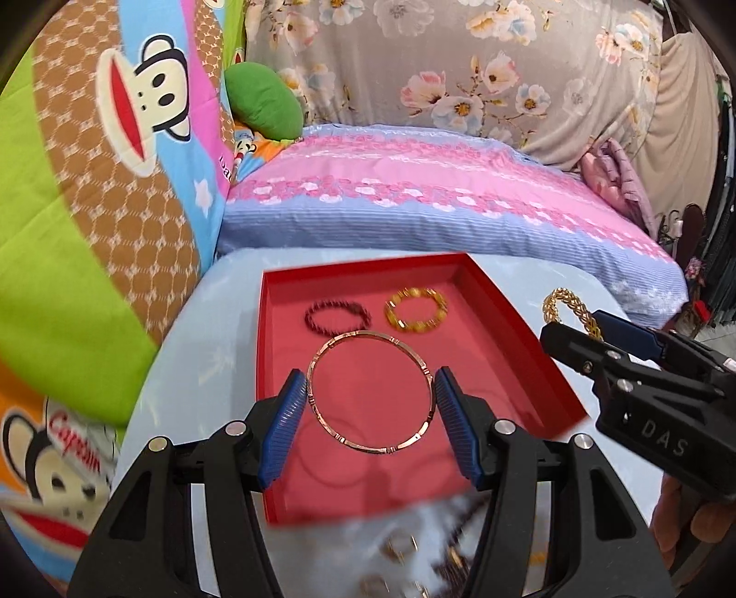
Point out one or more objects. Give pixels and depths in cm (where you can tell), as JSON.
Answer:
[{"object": "rose-gold bangle", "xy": [322, 368]}, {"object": "table", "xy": [221, 322], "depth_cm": 28.8}, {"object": "thin bangle", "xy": [370, 390]}, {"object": "red tray", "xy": [528, 368], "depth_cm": 23.3}]

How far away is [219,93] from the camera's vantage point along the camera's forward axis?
1.284 feet

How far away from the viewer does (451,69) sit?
78.2cm

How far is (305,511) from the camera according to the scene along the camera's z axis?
0.513ft

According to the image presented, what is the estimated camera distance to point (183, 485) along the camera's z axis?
0.178 feet

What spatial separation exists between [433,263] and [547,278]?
214mm

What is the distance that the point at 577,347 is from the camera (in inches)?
4.07

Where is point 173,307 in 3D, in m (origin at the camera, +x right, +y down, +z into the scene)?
(-0.235, 0.011, 0.284)

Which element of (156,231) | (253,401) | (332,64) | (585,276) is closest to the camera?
(253,401)

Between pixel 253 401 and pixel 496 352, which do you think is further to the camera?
pixel 496 352

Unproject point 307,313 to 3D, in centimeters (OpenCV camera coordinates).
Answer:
(-6.5, 1.5, 30.0)

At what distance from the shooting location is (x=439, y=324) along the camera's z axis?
0.30m

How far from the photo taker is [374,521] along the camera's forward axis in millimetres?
155

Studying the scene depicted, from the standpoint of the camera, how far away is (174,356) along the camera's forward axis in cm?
24.5

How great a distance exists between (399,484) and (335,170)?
1.912ft

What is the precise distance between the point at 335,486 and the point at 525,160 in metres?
1.26

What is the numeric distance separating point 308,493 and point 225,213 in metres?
0.43

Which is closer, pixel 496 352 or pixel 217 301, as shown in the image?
pixel 496 352
